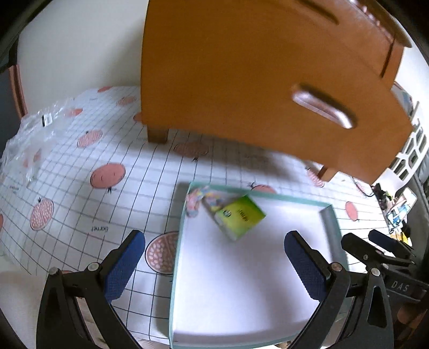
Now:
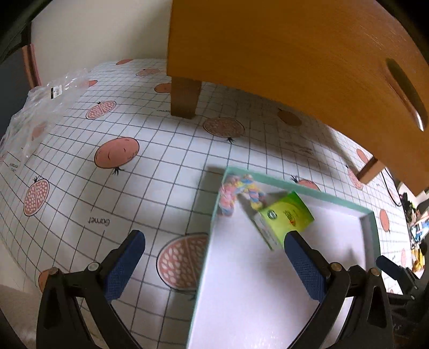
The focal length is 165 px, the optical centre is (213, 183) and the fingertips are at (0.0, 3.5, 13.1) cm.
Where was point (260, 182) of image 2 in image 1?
[218, 190]
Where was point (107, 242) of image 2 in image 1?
[108, 244]
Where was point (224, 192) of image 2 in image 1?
[188, 200]
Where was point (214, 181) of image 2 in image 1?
[183, 192]
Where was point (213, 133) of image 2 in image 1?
[182, 154]
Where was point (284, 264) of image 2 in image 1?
[241, 250]
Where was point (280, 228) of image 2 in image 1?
[233, 223]
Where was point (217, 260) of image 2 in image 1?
[188, 250]
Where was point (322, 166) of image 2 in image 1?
[280, 172]
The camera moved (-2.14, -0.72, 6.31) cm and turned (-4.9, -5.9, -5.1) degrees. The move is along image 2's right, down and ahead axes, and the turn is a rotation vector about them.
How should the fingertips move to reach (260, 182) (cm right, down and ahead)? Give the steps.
Same point in image 1: (218, 190)
Lens distortion: small
Without the rotation = (218, 190) rotated by (4.9, 5.9, 5.1) degrees = (235, 177)
Shift in x = 235 - 260 = -25 px
Pixels from centre = 235 - 213 = 22 px
Depth = (focal length × move right - pixels from centre × move ahead) / shift = (165 × (-2.14) - 22 × 6.31) / (-25) = (-353.1 - 138.82) / (-25) = -491.92 / (-25) = 19.7 cm
Right of the camera = (x - centre x) × depth / focal length = (260 - 213) × 19.7 / 165 = 5.6 cm
Down from the camera = (y - centre y) × depth / focal length = (182 - 183) × 19.7 / 165 = -0.1 cm
Offset = (right, down, depth) - fingertips = (5.6, -0.1, 19.7) - (0.0, 3.5, 13.1) = (5.6, -3.6, 6.6) cm
If I closed now, would that point be between the fingertips? no
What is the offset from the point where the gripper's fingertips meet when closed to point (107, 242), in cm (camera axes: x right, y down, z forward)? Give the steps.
Same point in image 1: (108, 244)
Lens distortion: noticeable, but triangulation still works here
Without the rotation = (108, 244) rotated by (4.9, 5.9, 5.1) degrees = (129, 217)
Shift in y = 217 - 242 = -25 px
Pixels from centre = 217 - 183 = 34 px
Depth = (focal length × move down - pixels from centre × move ahead) / shift = (165 × (-0.72) - 34 × 6.31) / (-25) = (-118.8 - 214.54) / (-25) = -333.34 / (-25) = 13.3 cm
Right of the camera ≈ -10.6 cm
Down from the camera ≈ 5.9 cm
Offset = (right, down, depth) - fingertips = (-10.6, 5.9, 13.3) - (0.0, 3.5, 13.1) = (-10.6, 2.4, 0.2) cm
If I closed now, would that point be between the fingertips? no
